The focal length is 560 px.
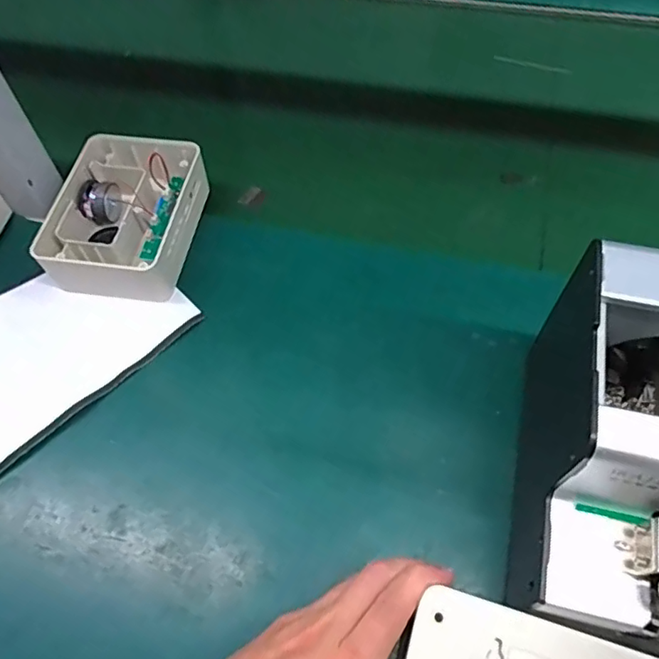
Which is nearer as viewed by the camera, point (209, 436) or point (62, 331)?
point (209, 436)

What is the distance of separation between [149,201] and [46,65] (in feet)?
0.551

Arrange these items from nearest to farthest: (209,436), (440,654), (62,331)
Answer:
1. (440,654)
2. (209,436)
3. (62,331)

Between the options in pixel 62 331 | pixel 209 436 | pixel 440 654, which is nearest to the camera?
pixel 440 654

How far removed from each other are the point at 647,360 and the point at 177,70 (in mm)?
662

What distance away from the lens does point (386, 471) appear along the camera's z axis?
38.5cm

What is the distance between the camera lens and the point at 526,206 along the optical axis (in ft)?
1.698

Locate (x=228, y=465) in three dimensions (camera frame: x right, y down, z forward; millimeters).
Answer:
(-71, 95, 391)

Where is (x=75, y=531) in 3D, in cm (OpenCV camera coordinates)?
(-17.1, 13.7, 37.6)

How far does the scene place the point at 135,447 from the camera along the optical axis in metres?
0.403

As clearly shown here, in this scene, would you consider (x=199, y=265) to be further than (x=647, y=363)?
Yes

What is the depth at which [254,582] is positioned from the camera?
356 millimetres

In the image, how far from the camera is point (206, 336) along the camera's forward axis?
1.457 feet

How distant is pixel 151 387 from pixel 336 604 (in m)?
0.214

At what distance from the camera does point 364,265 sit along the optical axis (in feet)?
1.603

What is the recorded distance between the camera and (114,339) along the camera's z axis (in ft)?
2.065

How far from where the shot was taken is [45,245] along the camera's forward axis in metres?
0.451

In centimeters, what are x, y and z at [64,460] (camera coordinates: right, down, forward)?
(-19.1, 9.5, 40.2)

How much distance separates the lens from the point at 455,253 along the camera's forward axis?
0.500 m

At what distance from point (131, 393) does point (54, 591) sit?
0.139 meters

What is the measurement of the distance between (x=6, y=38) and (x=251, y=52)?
382mm

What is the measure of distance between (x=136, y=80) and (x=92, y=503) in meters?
0.507

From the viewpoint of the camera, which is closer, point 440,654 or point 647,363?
point 440,654
